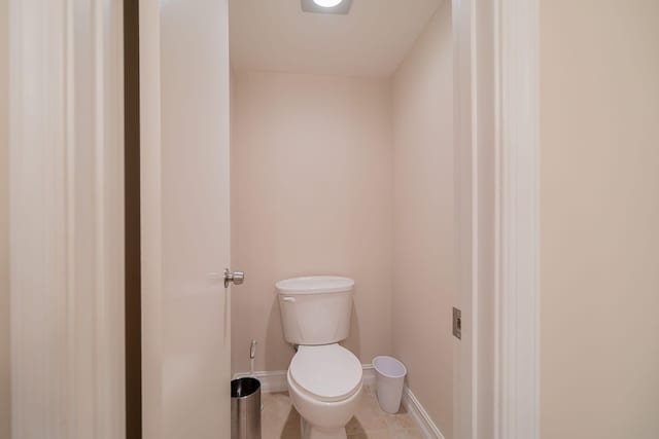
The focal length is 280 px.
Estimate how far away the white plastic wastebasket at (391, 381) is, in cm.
165.0
